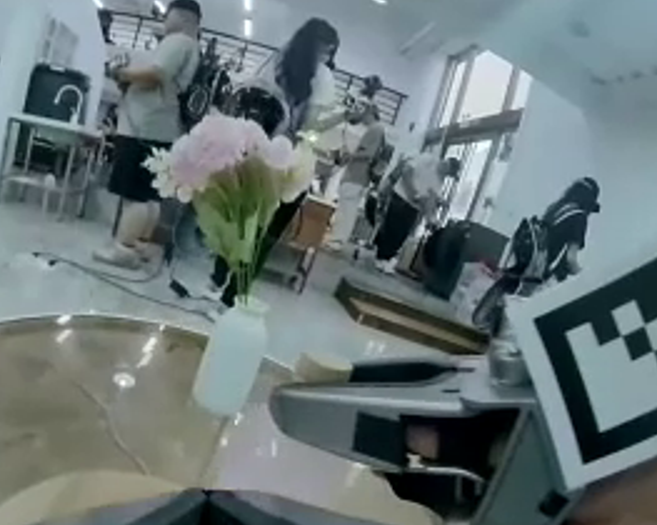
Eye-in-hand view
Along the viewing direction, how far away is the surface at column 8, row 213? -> roughly 2.10 m
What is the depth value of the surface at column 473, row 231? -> roughly 4.05 m
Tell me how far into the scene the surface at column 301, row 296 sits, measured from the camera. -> roughly 2.96 m
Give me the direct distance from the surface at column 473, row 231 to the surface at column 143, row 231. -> roughly 3.24 m
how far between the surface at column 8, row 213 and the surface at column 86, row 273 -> roughly 1.25 m
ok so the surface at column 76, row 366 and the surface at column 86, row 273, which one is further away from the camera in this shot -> the surface at column 86, row 273
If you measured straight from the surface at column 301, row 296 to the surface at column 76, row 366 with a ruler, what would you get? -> roughly 2.57 m
